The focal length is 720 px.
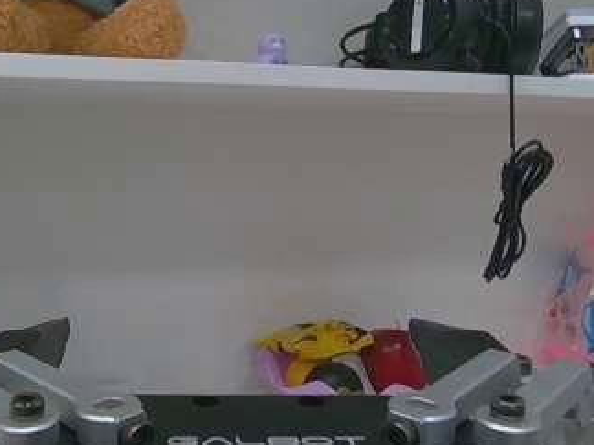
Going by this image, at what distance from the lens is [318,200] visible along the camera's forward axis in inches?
33.99

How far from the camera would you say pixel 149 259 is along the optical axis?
0.797m

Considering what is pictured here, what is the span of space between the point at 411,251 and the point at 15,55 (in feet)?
1.828

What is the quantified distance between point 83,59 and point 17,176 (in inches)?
10.35

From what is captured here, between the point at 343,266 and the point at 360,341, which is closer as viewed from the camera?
the point at 360,341

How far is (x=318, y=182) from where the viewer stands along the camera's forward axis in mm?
861

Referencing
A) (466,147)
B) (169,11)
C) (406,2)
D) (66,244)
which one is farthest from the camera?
(466,147)

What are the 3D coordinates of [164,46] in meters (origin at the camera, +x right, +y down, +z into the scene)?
(-0.111, -0.147, 0.583)

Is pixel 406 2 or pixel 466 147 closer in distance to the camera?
pixel 406 2

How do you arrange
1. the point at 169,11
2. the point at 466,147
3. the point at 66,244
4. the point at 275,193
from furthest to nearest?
the point at 466,147 → the point at 275,193 → the point at 66,244 → the point at 169,11

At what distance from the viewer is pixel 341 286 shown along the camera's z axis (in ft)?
2.899

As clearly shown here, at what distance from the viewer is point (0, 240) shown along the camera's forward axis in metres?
0.737

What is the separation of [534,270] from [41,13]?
0.692m

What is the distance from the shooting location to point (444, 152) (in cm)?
91.7

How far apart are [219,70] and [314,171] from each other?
0.309 m

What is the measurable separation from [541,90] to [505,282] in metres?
0.349

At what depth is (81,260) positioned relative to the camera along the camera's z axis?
770mm

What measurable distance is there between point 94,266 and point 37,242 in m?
0.067

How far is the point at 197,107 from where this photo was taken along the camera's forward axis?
798 mm

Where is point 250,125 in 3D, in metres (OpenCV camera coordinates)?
(-0.055, -0.112, 0.825)

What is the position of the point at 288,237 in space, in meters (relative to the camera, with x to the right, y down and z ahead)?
(-0.012, 0.016, 0.854)

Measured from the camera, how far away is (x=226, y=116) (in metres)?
0.813

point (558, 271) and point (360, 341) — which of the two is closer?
point (360, 341)
